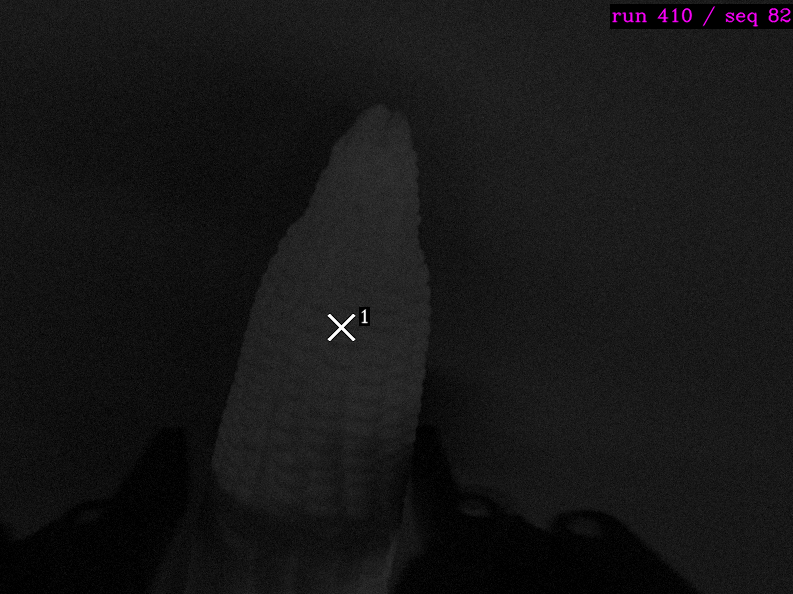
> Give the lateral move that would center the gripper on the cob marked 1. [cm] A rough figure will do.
1 right
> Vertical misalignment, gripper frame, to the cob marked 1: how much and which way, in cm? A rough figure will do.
5 up
